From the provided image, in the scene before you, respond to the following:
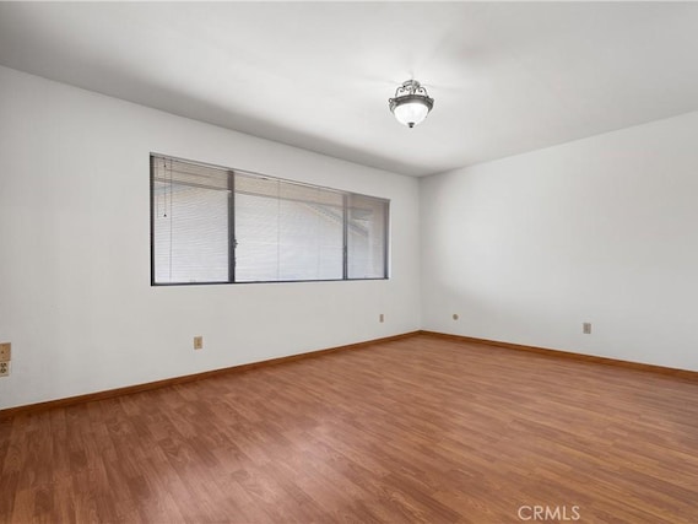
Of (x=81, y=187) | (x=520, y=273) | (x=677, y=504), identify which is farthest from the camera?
(x=520, y=273)

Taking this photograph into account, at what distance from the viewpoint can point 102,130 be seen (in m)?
3.02

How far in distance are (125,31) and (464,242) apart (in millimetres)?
4401

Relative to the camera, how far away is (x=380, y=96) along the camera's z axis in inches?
116

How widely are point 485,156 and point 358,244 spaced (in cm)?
209

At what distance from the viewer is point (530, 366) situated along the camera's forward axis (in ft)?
12.3

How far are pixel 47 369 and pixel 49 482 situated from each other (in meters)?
1.23

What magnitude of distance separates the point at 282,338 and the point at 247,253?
105cm

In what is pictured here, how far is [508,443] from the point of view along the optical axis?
6.83 ft

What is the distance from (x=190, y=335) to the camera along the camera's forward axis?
3.42 m

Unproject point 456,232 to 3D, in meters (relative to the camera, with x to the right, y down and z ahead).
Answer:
(1.64, -0.45, 5.24)

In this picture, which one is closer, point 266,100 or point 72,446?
point 72,446

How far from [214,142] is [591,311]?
451 cm

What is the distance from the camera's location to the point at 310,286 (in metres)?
4.35

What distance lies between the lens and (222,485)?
1.76 meters

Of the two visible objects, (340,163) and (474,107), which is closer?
(474,107)

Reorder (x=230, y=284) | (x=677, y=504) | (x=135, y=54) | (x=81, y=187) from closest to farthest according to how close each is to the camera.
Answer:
1. (x=677, y=504)
2. (x=135, y=54)
3. (x=81, y=187)
4. (x=230, y=284)

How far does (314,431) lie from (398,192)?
3986 millimetres

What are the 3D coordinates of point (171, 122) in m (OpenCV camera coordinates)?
(-1.66, -1.31, 3.37)

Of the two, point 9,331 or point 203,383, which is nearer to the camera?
point 9,331

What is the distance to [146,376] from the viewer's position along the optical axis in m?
3.16

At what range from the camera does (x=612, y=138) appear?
12.2 ft

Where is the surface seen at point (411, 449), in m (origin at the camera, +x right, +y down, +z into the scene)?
(0.37, 1.10, 2.04)
